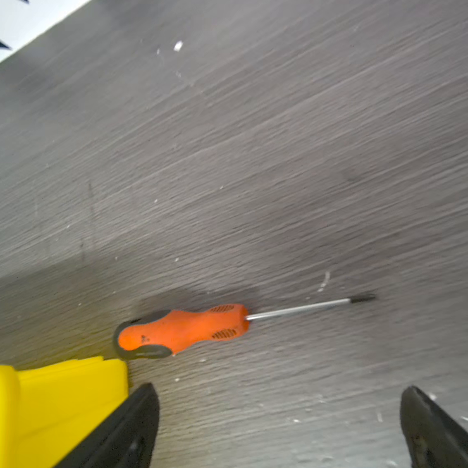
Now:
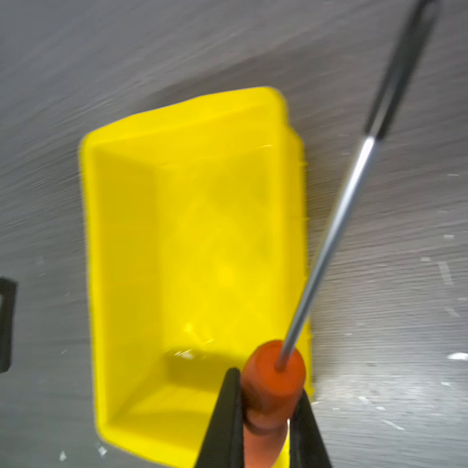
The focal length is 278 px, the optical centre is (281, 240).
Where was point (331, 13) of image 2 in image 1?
[159, 211]
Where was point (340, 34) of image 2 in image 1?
[168, 235]
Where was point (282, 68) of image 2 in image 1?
[111, 267]
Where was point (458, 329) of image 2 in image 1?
out of view
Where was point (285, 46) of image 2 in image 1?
[114, 243]
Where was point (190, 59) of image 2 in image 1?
[23, 250]
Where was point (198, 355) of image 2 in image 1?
out of view
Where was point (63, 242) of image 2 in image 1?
out of view
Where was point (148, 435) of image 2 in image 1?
out of view
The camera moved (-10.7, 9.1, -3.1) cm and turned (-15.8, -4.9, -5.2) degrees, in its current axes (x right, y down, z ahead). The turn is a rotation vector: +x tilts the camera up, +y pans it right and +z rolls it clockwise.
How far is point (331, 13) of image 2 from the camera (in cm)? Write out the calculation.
Match in image 1: (159, 211)
Lens distortion: small, but non-square pixels can throw off triangulation
Depth by eye ≈ 22.4 cm
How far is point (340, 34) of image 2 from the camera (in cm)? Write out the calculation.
Match in image 1: (168, 235)
Lens distortion: small, but non-square pixels can throw off triangulation
Depth by eye ≈ 22.2 cm
